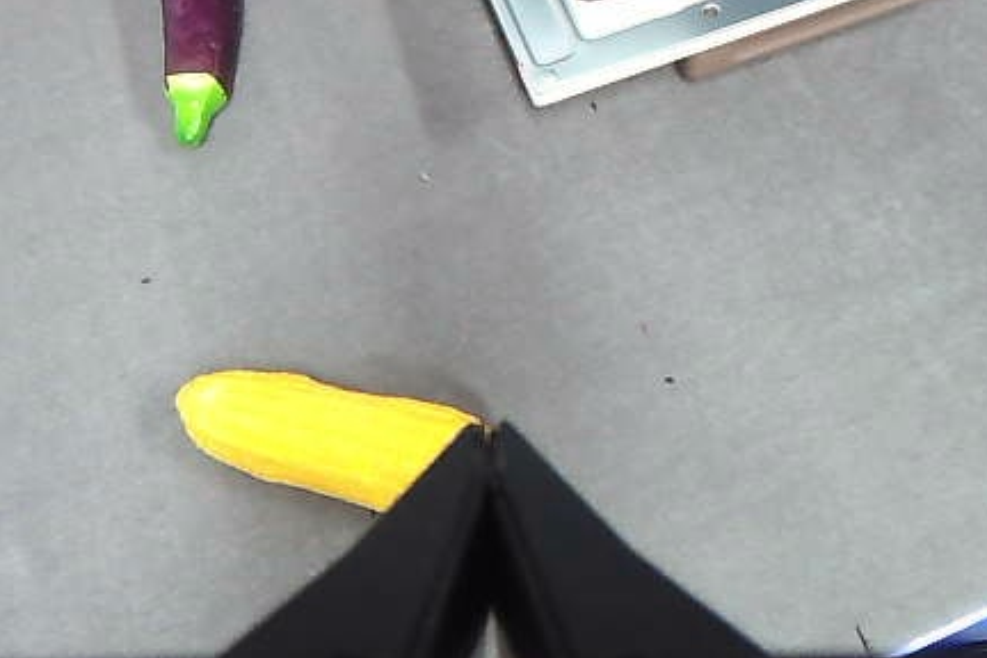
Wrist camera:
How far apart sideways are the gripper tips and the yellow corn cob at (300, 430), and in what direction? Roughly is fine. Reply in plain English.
About 7cm left.
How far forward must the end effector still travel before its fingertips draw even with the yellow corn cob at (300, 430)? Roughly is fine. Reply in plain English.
The yellow corn cob at (300, 430): 24cm.
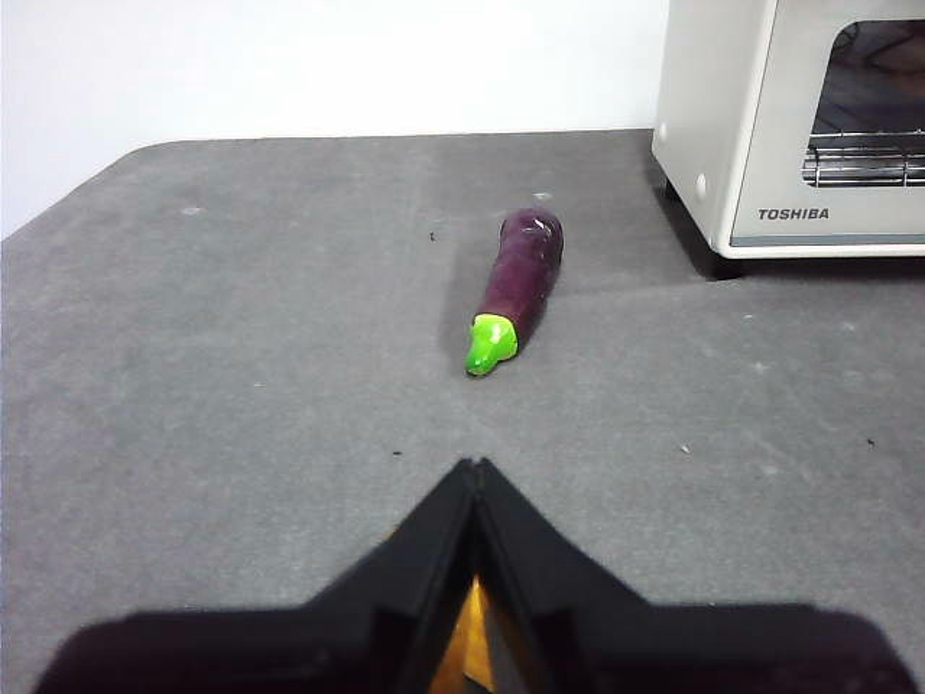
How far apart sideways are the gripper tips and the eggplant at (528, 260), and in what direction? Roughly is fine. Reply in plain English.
About 3cm right.
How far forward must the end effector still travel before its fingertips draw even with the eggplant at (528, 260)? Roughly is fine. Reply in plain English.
The eggplant at (528, 260): 29cm.
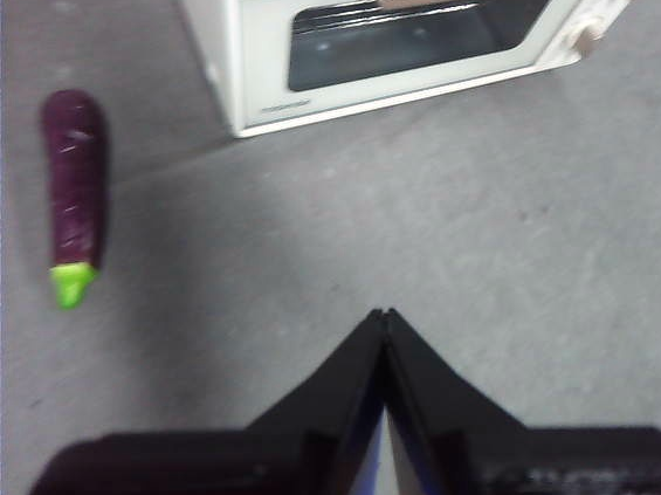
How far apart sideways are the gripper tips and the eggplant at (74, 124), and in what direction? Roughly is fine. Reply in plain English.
About 23cm left.
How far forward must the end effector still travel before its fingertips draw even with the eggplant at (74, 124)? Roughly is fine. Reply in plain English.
The eggplant at (74, 124): 29cm.
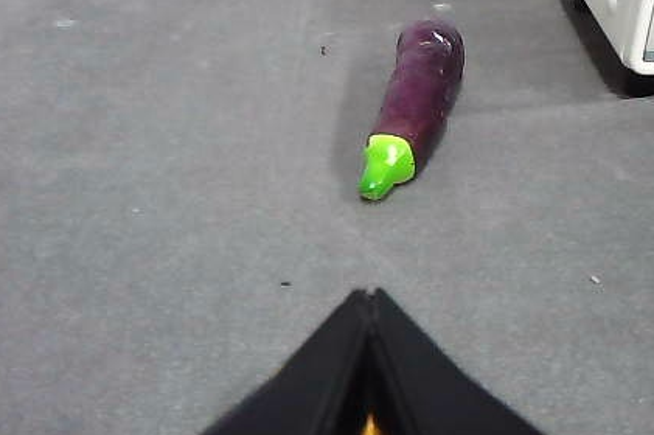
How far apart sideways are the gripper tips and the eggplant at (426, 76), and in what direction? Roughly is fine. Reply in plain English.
About 3cm right.
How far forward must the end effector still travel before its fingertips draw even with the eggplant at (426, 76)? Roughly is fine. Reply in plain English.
The eggplant at (426, 76): 29cm.
